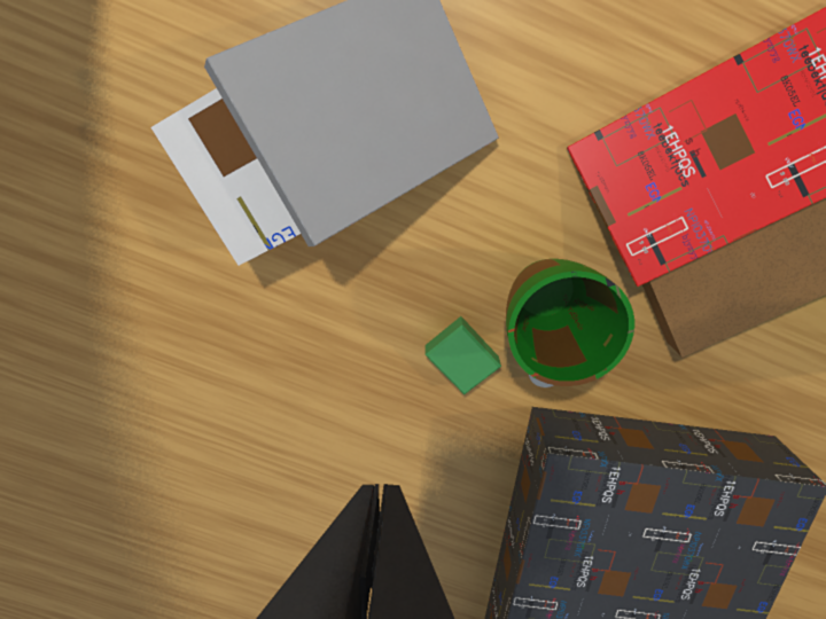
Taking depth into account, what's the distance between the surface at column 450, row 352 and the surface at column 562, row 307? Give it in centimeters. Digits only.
7.0
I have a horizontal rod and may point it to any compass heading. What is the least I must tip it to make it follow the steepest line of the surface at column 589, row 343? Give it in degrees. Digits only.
81
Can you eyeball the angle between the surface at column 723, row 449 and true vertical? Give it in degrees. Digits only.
0
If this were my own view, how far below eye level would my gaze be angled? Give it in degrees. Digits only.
70
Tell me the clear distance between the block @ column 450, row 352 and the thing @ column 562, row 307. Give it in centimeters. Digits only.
2.3
